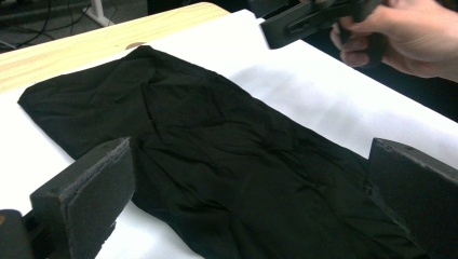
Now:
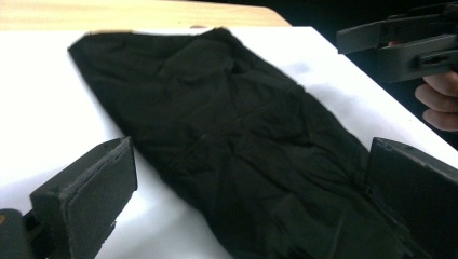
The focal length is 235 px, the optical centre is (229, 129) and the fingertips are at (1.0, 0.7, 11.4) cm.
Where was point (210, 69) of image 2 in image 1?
[134, 84]
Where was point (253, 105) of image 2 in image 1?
[169, 105]
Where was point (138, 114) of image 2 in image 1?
[78, 137]
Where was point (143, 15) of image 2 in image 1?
[81, 50]
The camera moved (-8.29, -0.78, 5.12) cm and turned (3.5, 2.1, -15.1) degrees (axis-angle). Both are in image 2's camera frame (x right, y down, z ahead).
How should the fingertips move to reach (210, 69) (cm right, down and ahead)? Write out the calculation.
Match in image 1: (134, 84)
Lens distortion: small
Without the rotation = (134, 84) rotated by (-3.5, -2.1, 15.1) degrees = (138, 74)
Parallax in x = 138 - 210 = -72 px
Pixels from centre = 138 - 229 = -91 px
Depth = (focal length * move right - pixels from centre * move ahead) / parallax = (235 * (-8.29) - (-91) * 5.12) / (-72) = (-1948.15 - (-465.92)) / (-72) = -1482.23 / (-72) = 20.6 cm
Right of the camera = (x - centre x) * depth / focal length = (210 - 229) * 20.6 / 235 = -1.7 cm
Down from the camera = (y - centre y) * depth / focal length = (69 - 129) * 20.6 / 235 = -5.3 cm
Offset = (right, down, depth) - fingertips = (-1.7, -5.3, 20.6) - (1.0, 0.7, 11.4) = (-2.7, -6.0, 9.2) cm
Between the fingers? no
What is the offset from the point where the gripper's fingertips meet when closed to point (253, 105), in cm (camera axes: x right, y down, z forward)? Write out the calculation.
Match in image 1: (169, 105)
Lens distortion: small
Without the rotation = (169, 105) rotated by (-3.5, -2.1, 15.1) degrees = (167, 103)
Parallax in x = 167 - 253 = -86 px
Pixels from centre = 167 - 229 = -62 px
Depth = (focal length * move right - pixels from centre * move ahead) / parallax = (235 * (-8.29) - (-62) * 5.12) / (-86) = (-1948.15 - (-317.44)) / (-86) = -1630.71 / (-86) = 19.0 cm
Right of the camera = (x - centre x) * depth / focal length = (253 - 229) * 19.0 / 235 = 1.9 cm
Down from the camera = (y - centre y) * depth / focal length = (105 - 129) * 19.0 / 235 = -1.9 cm
Offset = (right, down, depth) - fingertips = (1.9, -1.9, 19.0) - (1.0, 0.7, 11.4) = (0.9, -2.6, 7.6) cm
Between the fingers? no
